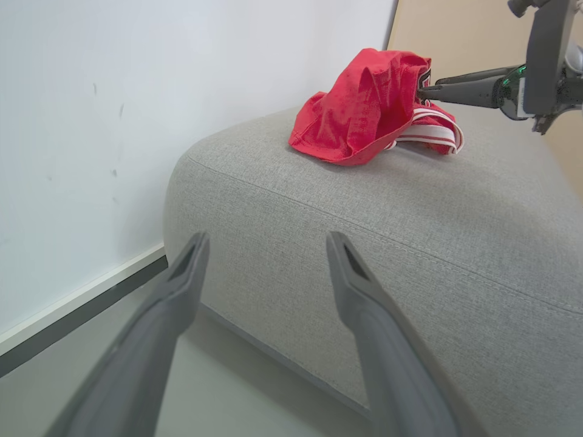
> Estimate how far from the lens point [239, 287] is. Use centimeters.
37.4
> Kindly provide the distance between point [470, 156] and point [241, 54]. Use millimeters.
476
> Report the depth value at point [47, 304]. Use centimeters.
42.4
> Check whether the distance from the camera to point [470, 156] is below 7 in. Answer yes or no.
no
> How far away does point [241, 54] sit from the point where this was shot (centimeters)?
61.9
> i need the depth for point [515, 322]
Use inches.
10.3
